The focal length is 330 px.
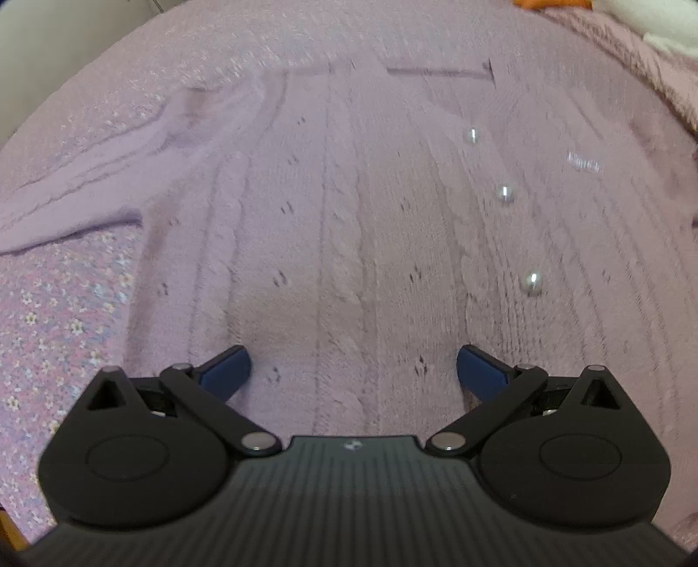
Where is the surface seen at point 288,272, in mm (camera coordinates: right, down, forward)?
(-40, 0, 196)

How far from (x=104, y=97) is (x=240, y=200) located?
445 millimetres

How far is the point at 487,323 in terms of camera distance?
0.175m

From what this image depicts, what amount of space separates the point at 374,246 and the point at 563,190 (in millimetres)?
179

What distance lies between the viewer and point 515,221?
214 millimetres

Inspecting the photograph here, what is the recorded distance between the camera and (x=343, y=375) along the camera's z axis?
163 millimetres

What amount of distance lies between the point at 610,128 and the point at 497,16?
1.659 feet

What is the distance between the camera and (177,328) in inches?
6.96

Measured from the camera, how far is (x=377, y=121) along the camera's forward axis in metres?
0.275

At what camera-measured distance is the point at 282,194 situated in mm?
229

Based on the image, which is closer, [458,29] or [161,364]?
[161,364]

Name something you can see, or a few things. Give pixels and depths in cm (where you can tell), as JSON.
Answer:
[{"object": "floral bed sheet", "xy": [57, 332]}, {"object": "small pale embroidered motif", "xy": [583, 164], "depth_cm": 25.3}, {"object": "lilac cable-knit cardigan", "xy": [349, 227]}]

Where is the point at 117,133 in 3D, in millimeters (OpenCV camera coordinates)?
(-293, -170, 295)

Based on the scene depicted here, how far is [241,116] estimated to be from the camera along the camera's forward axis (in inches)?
11.28

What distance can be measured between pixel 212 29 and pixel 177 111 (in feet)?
1.296

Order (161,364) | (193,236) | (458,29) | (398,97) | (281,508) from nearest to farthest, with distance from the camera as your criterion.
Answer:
(281,508) < (161,364) < (193,236) < (398,97) < (458,29)

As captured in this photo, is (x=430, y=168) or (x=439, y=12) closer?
(x=430, y=168)

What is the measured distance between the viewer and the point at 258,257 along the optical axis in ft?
0.661
